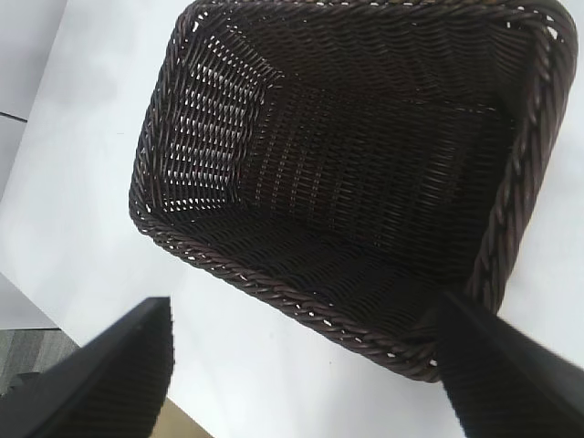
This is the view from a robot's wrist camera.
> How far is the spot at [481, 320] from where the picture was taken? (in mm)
That's 99 mm.
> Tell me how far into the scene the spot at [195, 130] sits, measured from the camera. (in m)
0.399 m.
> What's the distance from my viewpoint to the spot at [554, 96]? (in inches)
Approximately 8.1 in.
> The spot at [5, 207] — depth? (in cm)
Close to 66.5 cm.
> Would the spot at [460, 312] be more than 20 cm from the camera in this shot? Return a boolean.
False
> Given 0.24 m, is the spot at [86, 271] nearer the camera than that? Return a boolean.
False
